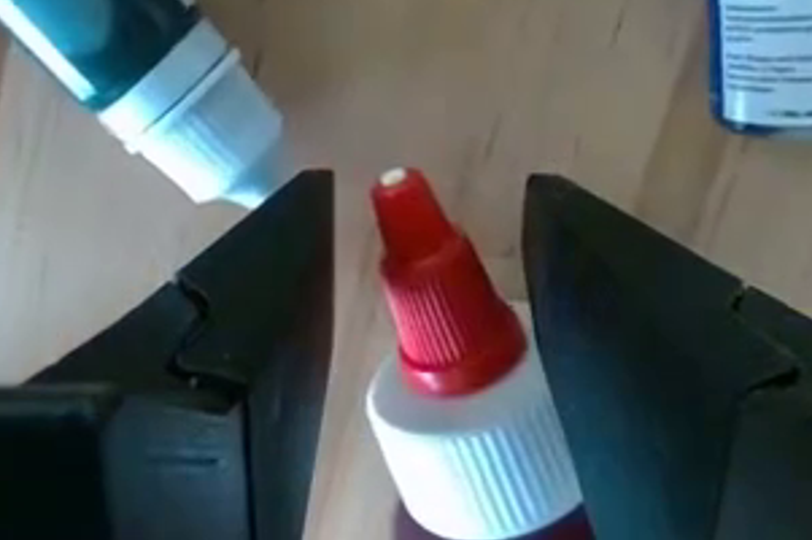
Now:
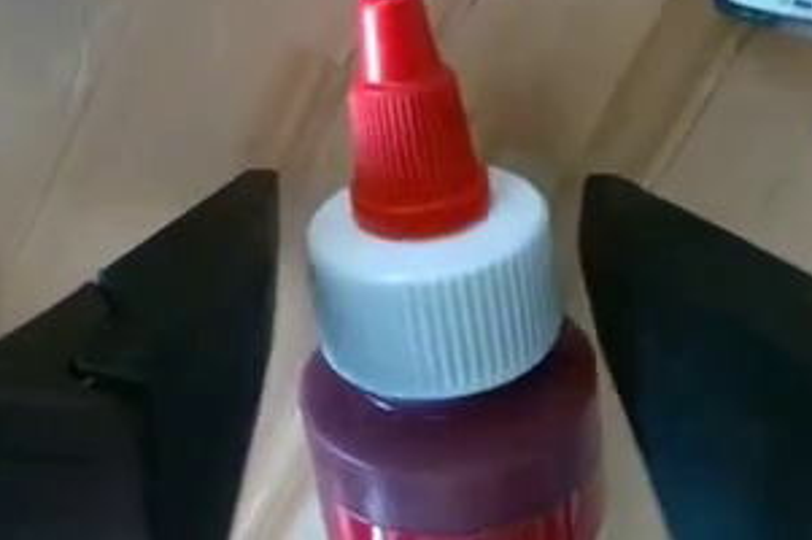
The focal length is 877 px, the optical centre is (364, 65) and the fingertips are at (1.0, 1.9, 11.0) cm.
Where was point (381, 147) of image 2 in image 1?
[413, 317]
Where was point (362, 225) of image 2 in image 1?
[411, 386]
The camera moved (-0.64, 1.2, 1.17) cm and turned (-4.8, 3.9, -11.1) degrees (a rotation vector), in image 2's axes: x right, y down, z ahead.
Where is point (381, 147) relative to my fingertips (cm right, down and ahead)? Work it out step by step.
Match in image 1: (413, 317)
Lens distortion: small
With the camera's turn undone = (413, 317) rotated by (4.8, -3.9, 11.1) degrees = (312, 239)
Shift in y = 239 - 147 = 92 px
Pixels from centre = 239 - 65 = 174 px
Depth = (focal length * move down - pixels from centre * move ahead) / shift = (877 * 1.2 - 174 * 1.17) / 92 = (1052.4 - 203.58) / 92 = 848.82 / 92 = 9.2 cm
Right of the camera = (x - centre x) * depth / focal length = (381 - 364) * 9.2 / 877 = 0.2 cm
Down from the camera = (y - centre y) * depth / focal length = (147 - 65) * 9.2 / 877 = 0.9 cm
Offset = (right, down, depth) - fingertips = (0.2, 0.9, 9.2) - (1.0, 1.9, 11.0) = (-0.8, -1.0, -1.8) cm
Between the fingers? maybe
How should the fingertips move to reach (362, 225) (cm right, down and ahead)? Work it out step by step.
Match in image 1: (411, 386)
Lens distortion: small
With the camera's turn undone = (411, 386) rotated by (4.8, -3.9, 11.1) degrees = (297, 303)
Shift in y = 303 - 225 = 78 px
Pixels from centre = 303 - 65 = 238 px
Depth = (focal length * move down - pixels from centre * move ahead) / shift = (877 * 1.2 - 238 * 1.17) / 78 = (1052.4 - 278.46) / 78 = 773.94 / 78 = 9.9 cm
Right of the camera = (x - centre x) * depth / focal length = (362 - 364) * 9.9 / 877 = 0.0 cm
Down from the camera = (y - centre y) * depth / focal length = (225 - 65) * 9.9 / 877 = 1.8 cm
Offset = (right, down, depth) - fingertips = (0.0, 1.8, 9.9) - (1.0, 1.9, 11.0) = (-1.0, -0.1, -1.1) cm
Between the fingers? yes
